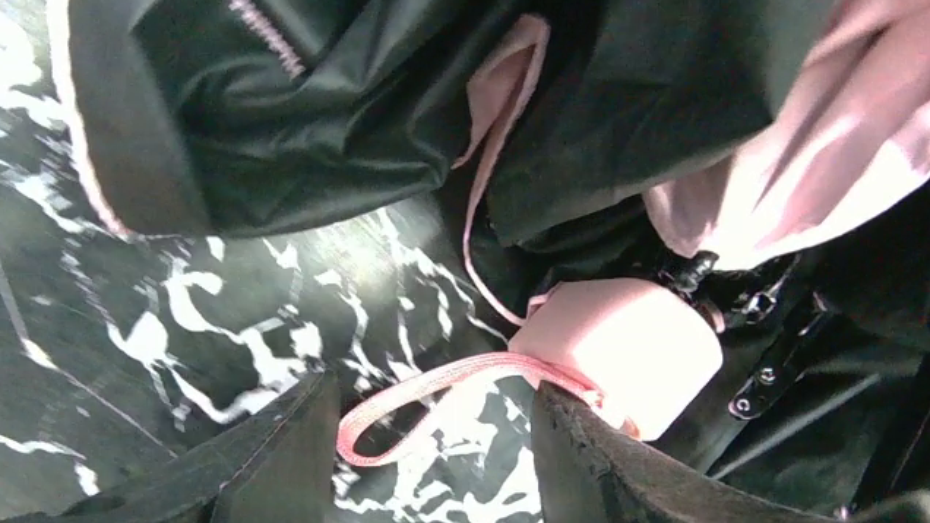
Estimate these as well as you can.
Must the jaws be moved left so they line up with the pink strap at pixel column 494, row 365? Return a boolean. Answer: False
